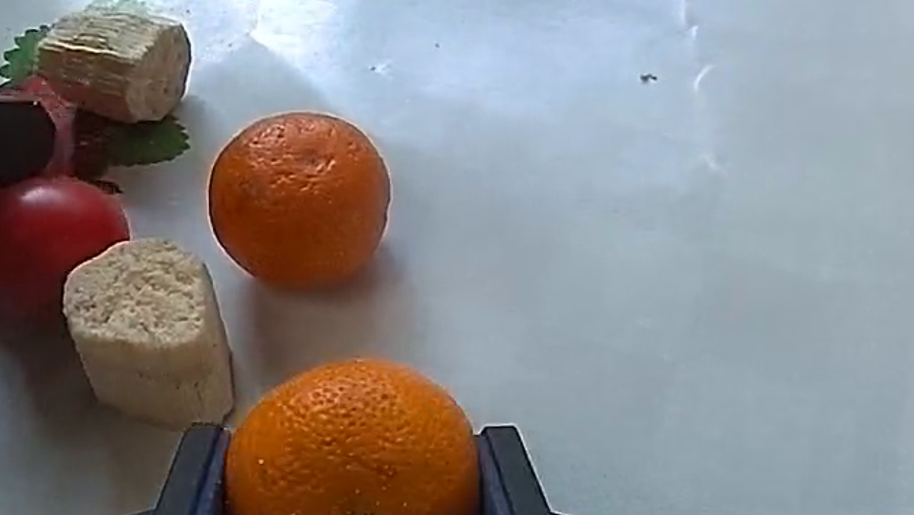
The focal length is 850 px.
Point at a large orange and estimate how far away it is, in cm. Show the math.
Location: (350, 472)
Opposite edges: (226, 484), (477, 484)
Size in the image = 477 - 226 = 251 px
Physical size ≈ 3.2 cm
Distance = focal length · physical size / size in the image = 850 · 3.2 / 251 = 10.8 cm
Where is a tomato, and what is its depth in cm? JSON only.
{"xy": [43, 229], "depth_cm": 16.2}
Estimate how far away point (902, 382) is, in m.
0.145
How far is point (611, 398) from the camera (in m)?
0.155
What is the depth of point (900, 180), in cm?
17.4
